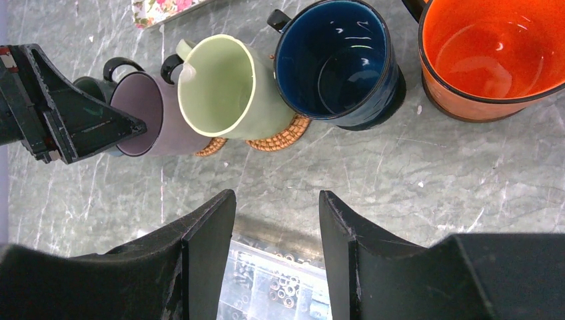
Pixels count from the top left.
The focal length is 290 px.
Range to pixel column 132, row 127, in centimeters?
30.6
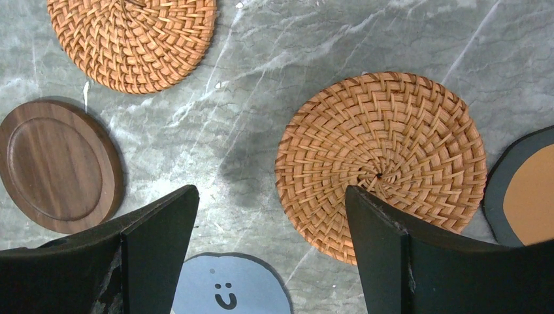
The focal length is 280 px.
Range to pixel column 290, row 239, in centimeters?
17.2
